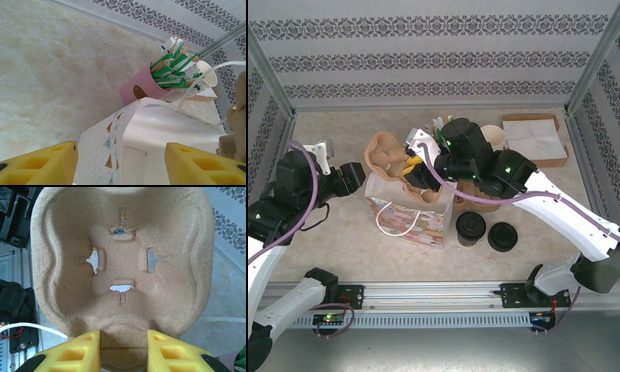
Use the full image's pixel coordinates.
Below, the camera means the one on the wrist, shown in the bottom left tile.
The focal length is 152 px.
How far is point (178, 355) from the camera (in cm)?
7.1
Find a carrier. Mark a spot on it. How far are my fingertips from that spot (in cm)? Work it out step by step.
Where the fingertips would meet: at (124, 338), depth ~ 9.3 cm
Carrier: at (123, 264), depth ~ 11.5 cm
Forward = object depth - fingertip depth = 11.5 - 9.3 = 2.2 cm
Right of the fingertips ~ -0.1 cm
Down from the fingertips ~ -4.8 cm
Straight-line distance = sqrt(forward**2 + right**2 + down**2) = sqrt(2.2**2 + (-0.1)**2 + (-4.8)**2) = 5.3 cm
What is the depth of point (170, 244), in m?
0.099
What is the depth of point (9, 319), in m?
0.360
